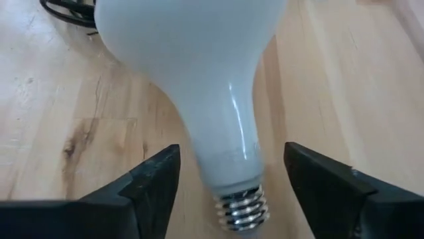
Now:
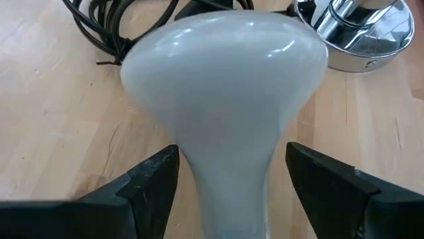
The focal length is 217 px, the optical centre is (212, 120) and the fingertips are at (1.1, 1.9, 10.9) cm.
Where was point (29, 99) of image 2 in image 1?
[13, 72]
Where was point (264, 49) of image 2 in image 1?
out of view
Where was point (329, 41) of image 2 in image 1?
out of view
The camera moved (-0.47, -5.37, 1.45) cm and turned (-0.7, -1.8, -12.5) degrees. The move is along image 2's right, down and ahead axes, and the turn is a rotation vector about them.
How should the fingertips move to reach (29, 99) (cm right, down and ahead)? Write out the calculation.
Same point in image 1: (13, 72)
Lens distortion: small
Without the rotation = (13, 72) rotated by (0.7, 1.8, 12.5) degrees = (39, 30)
Disparity in y = 30 - 99 = -69 px
Pixels from centre = 30 - 120 = -90 px
Depth = (focal length * move down - pixels from centre * move ahead) / disparity = (217 * (-5.37) - (-90) * 1.45) / (-69) = (-1165.29 - (-130.5)) / (-69) = -1034.79 / (-69) = 15.0 cm
Right of the camera ≈ -12.8 cm
Down from the camera ≈ -1.4 cm
From the fingertips = (right, down, depth) - fingertips = (-12.8, -1.4, 15.0) - (1.1, 1.9, 10.9) = (-13.9, -3.3, 4.1) cm
Between the fingers? no
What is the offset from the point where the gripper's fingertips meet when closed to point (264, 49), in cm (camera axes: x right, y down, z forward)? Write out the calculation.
Same point in image 1: out of view, so can't triangulate
Estimated depth ≈ 9.7 cm
Right of the camera = (x - centre x) * depth / focal length = (264 - 212) * 9.7 / 217 = 2.3 cm
Down from the camera = (y - centre y) * depth / focal length = (49 - 120) * 9.7 / 217 = -3.2 cm
From the fingertips = (right, down, depth) - fingertips = (2.3, -3.2, 9.7) - (1.1, 1.9, 10.9) = (1.2, -5.1, -1.2) cm
Between the fingers? no
